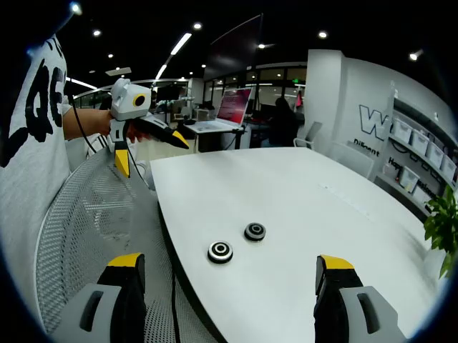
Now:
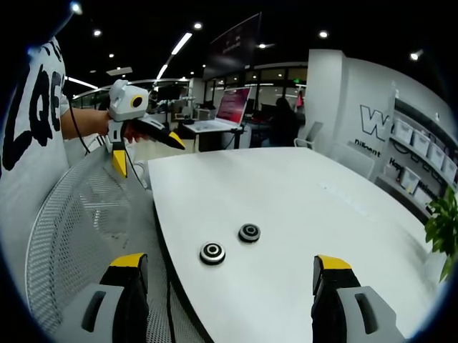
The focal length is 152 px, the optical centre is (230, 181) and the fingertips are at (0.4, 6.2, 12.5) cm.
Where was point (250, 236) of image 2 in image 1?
[256, 234]
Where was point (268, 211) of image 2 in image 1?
[271, 211]
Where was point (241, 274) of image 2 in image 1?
[249, 272]
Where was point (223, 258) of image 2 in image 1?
[231, 257]
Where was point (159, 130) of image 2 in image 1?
[163, 129]
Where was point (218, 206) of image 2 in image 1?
[222, 205]
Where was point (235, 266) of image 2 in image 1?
[241, 265]
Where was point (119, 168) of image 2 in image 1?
[121, 168]
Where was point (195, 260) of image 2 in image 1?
[203, 259]
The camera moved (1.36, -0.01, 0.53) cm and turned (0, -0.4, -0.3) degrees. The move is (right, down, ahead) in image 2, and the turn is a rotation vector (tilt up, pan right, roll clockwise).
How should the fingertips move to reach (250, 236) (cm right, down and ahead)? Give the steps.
Same point in image 1: (256, 234)
Lens distortion: small
Corrected for the turn = (256, 234) rotated by (0, 0.4, 0.3) degrees = (257, 234)
Disparity in x = 257 - 250 = 7 px, too small to triangulate
Depth ≈ 27.6 cm
Right of the camera ≈ 3.8 cm
Down from the camera ≈ 10.4 cm
Offset = (right, down, depth) - fingertips = (3.8, 10.4, 27.6) - (0.4, 6.2, 12.5) = (3.4, 4.2, 15.1) cm
Between the fingers? no
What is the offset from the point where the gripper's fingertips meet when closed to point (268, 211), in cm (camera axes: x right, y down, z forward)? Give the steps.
Same point in image 1: (271, 211)
Lens distortion: small
Corrected for the turn = (271, 211) rotated by (0, 0.4, 0.3) degrees = (272, 211)
Disparity in x = 272 - 268 = 4 px, too small to triangulate
Depth ≈ 37.5 cm
Right of the camera ≈ 9.5 cm
Down from the camera ≈ 7.7 cm
Offset = (right, down, depth) - fingertips = (9.5, 7.7, 37.5) - (0.4, 6.2, 12.5) = (9.1, 1.5, 25.0) cm
Between the fingers? no
